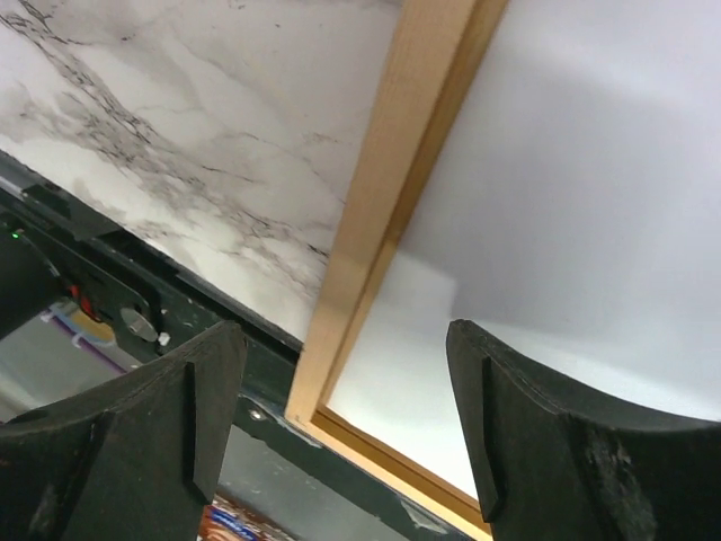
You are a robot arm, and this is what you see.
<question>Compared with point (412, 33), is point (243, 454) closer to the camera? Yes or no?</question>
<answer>no</answer>
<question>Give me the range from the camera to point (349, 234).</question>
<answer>around 15.2cm</answer>
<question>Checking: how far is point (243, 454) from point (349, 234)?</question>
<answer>around 30.0cm</answer>
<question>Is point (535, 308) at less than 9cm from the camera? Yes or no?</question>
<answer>no</answer>
